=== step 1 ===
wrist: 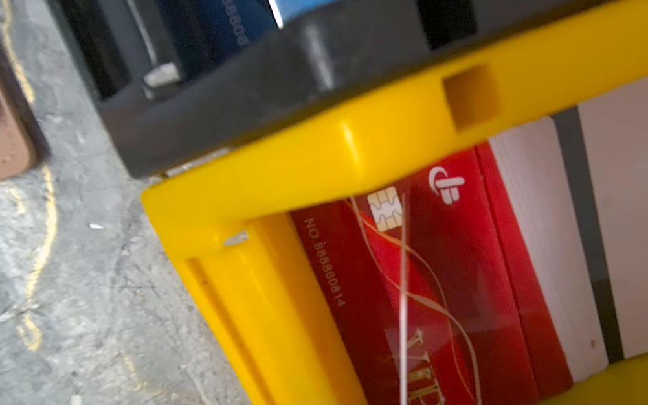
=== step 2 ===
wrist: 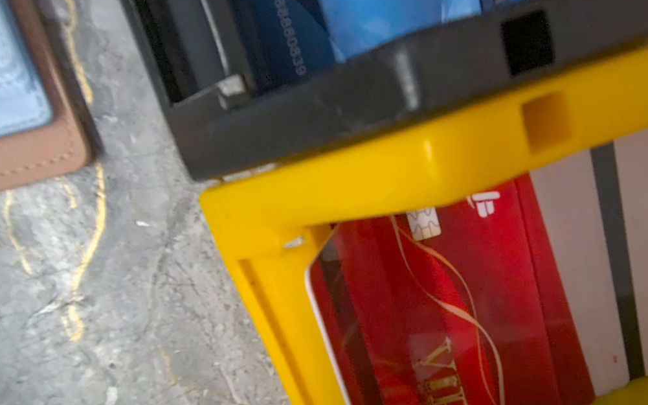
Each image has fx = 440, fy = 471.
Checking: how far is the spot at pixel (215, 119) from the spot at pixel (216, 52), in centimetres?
about 1.2 cm
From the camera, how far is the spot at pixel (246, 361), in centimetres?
about 14.2 cm
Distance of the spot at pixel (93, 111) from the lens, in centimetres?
about 13.0 cm
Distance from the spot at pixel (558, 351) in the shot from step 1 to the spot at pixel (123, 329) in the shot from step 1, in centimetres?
about 13.4 cm
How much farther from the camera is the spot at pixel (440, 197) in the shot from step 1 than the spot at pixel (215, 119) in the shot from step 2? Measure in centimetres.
3.2 cm
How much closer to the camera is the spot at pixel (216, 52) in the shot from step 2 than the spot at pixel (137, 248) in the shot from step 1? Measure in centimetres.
4.6 cm
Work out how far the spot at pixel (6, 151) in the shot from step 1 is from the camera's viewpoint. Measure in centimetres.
about 12.5 cm
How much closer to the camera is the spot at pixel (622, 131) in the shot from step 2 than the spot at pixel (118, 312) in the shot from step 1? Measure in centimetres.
8.1 cm
